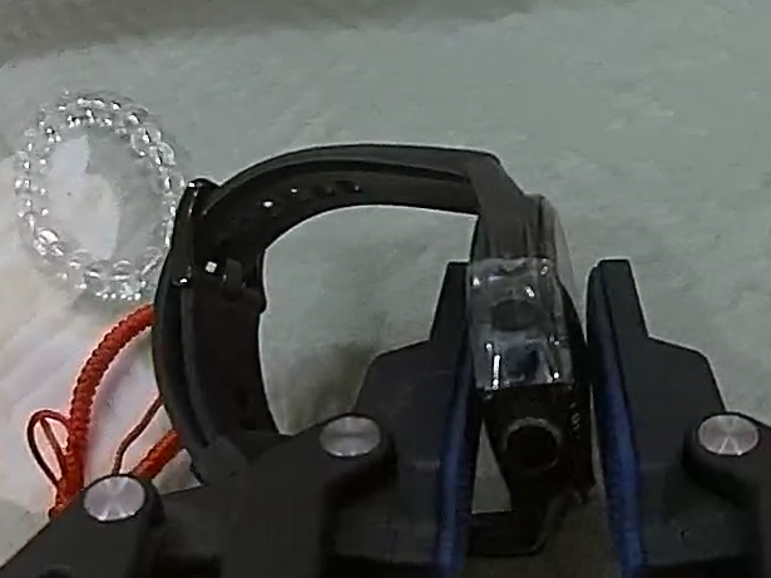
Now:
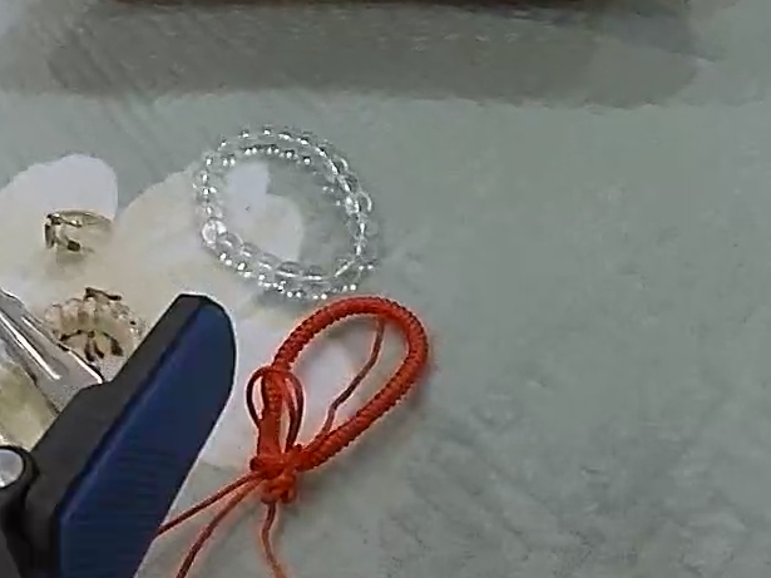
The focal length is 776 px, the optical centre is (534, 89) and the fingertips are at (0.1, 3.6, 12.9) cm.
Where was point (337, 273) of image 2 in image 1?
[146, 268]
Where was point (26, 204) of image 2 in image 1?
out of view
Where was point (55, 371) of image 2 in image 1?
out of view
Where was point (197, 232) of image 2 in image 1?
[18, 229]
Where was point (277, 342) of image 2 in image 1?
[81, 362]
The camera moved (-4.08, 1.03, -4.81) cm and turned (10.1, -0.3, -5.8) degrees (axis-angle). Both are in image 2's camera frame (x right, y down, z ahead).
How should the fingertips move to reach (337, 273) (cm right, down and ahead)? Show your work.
Match in image 1: (146, 268)
Lens distortion: too large to triangulate
Estimated depth ~ 19.5 cm
Right of the camera ~ -5.2 cm
Down from the camera ~ 4.8 cm
From the fingertips = (right, down, depth) - fingertips = (-5.2, 4.8, 19.5) - (0.1, 3.6, 12.9) = (-5.3, 1.2, 6.6) cm
Between the fingers? no
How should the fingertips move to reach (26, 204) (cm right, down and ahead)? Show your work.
Match in image 1: out of view, so can't triangulate
Estimated depth ~ 21.3 cm
Right of the camera ~ -16.7 cm
Down from the camera ~ 3.8 cm
From the fingertips = (right, down, depth) - fingertips = (-16.7, 3.8, 21.3) - (0.1, 3.6, 12.9) = (-16.8, 0.2, 8.4) cm
Between the fingers? no
